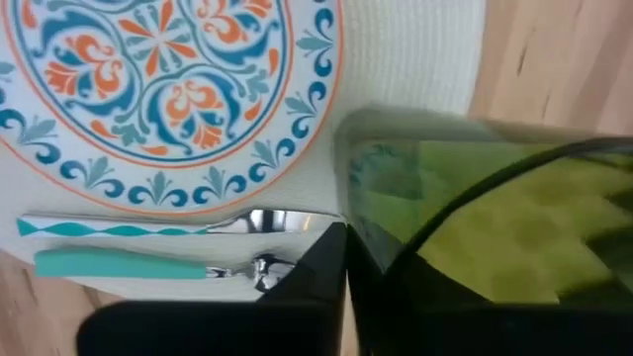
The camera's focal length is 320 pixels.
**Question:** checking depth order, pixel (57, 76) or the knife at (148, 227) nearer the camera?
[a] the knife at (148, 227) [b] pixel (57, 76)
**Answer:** [b] pixel (57, 76)

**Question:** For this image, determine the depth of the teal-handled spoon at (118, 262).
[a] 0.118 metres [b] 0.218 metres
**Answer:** [b] 0.218 metres

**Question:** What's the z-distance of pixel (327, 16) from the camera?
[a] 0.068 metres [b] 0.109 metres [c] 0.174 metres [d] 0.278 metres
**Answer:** [c] 0.174 metres

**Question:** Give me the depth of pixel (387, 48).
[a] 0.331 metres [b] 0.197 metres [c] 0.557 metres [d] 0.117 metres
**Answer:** [b] 0.197 metres

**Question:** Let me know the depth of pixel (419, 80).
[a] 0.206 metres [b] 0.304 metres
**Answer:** [a] 0.206 metres

